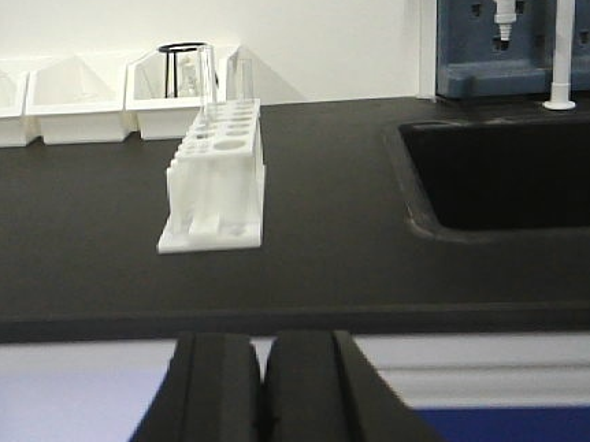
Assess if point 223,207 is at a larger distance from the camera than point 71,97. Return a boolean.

False

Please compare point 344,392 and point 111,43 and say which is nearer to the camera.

Should be point 344,392.

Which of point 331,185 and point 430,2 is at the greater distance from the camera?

That would be point 430,2.

